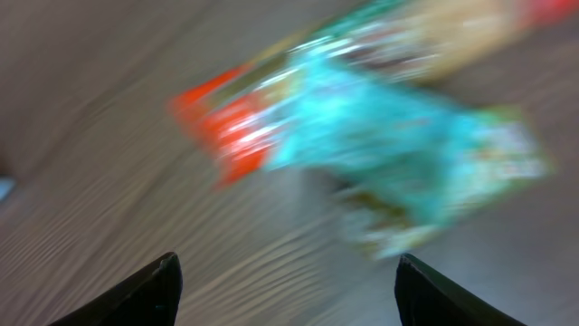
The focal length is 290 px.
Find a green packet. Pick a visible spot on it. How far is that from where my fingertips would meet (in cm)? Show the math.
Where the fingertips would meet: at (286, 269), depth ≈ 9.5 cm
Green packet: at (501, 162), depth ≈ 19.0 cm
Ahead = object depth − fingertip depth = 19.0 − 9.5 = 9.5 cm
Right of the fingertips ≈ 14.0 cm
Down from the fingertips ≈ -3.4 cm
Total distance = √(ahead² + right² + down²) = √(9.5² + 14.0² + (-3.4)²) = 17.3 cm
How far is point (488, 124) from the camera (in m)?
0.185
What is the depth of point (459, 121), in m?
0.183
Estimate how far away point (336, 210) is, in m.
0.258
